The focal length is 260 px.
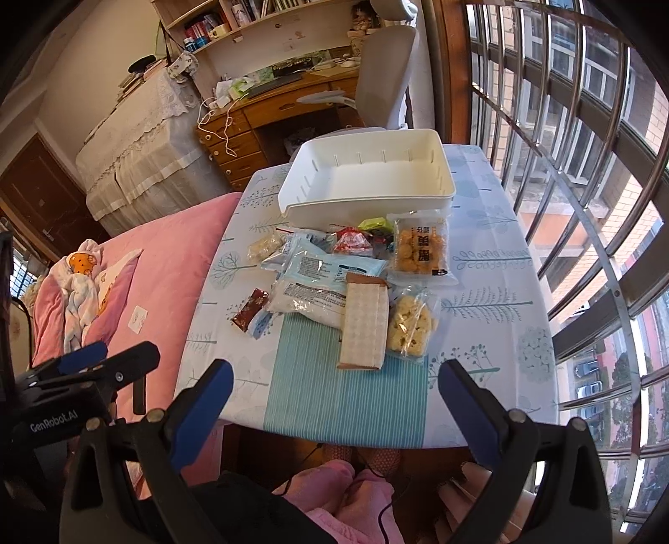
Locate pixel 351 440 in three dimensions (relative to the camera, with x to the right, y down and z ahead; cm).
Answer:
(2.2, 20.4, 29.9)

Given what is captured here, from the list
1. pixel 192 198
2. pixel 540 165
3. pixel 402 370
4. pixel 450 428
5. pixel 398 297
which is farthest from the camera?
pixel 192 198

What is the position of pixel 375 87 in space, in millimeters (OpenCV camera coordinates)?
(152, -759, 750)

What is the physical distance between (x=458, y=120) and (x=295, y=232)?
92.1 cm

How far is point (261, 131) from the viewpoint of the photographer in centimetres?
126.7

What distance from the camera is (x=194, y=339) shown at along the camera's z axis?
448 millimetres

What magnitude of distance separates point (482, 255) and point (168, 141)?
5.412 ft

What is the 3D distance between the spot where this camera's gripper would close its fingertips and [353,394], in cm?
23.2

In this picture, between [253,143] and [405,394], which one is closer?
[405,394]

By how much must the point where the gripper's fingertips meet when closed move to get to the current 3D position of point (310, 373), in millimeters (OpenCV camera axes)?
(-38, 91, 233)

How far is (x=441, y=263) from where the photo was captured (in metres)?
0.35

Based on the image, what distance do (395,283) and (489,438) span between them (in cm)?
33.9

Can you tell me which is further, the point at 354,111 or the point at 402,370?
the point at 354,111

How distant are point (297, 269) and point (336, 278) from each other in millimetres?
71

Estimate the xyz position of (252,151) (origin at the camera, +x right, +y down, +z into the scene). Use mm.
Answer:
(-494, -809, 1320)

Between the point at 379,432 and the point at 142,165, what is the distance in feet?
6.29

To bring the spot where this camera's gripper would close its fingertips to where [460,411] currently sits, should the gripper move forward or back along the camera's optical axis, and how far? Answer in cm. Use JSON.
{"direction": "back", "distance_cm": 4.2}

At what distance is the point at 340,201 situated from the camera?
1.319 ft

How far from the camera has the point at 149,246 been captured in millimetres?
925

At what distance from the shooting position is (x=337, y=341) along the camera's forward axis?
0.38 m

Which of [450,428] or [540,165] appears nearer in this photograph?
[450,428]

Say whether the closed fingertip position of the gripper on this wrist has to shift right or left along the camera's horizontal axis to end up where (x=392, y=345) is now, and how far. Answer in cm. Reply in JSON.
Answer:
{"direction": "right", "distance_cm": 7.5}

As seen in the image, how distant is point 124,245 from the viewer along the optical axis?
102.1 cm

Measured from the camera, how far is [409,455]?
0.77 m

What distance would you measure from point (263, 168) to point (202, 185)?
440 mm

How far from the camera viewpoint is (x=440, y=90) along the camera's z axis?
779mm

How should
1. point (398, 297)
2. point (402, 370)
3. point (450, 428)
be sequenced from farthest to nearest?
point (398, 297)
point (402, 370)
point (450, 428)
